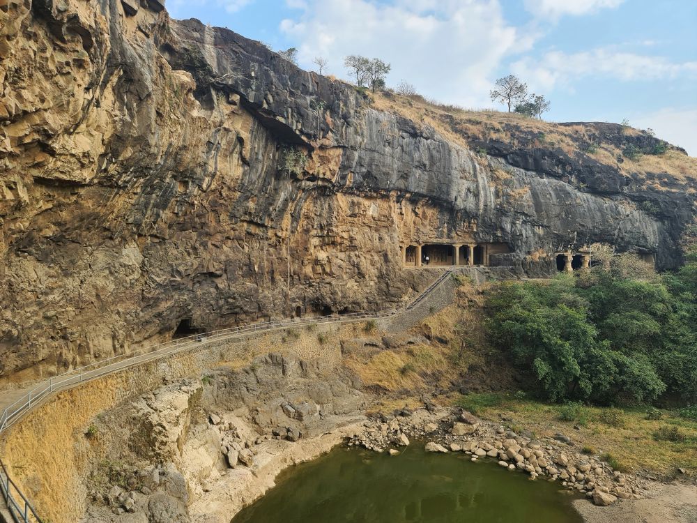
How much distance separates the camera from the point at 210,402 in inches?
696

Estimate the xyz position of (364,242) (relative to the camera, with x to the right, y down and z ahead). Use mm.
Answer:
(1100, -1344, 28891)

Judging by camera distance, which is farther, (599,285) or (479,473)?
(599,285)

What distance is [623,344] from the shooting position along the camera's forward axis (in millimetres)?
24688

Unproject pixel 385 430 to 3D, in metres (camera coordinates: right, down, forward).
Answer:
(1.77, 8.03, 19.56)

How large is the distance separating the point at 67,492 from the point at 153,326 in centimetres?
950

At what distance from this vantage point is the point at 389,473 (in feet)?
54.7

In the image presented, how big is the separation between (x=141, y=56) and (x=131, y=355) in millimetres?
11771

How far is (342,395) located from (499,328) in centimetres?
1168

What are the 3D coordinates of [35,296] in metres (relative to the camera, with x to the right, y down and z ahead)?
(-10.47, 1.16, 13.80)

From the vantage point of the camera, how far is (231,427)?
55.7 feet

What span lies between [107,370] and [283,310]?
12064 mm

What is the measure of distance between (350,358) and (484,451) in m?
8.65

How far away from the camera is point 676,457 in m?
16.6

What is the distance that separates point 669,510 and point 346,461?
1132cm

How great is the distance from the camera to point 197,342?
1966 centimetres

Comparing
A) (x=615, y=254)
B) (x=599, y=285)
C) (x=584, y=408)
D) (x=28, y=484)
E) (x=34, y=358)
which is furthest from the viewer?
(x=615, y=254)

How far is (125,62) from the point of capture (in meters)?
13.4

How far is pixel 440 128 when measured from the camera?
35.7m

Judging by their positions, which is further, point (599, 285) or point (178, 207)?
point (599, 285)

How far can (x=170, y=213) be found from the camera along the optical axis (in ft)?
61.4

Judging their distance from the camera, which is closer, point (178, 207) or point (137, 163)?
point (137, 163)

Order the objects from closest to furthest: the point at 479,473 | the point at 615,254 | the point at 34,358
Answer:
the point at 34,358
the point at 479,473
the point at 615,254
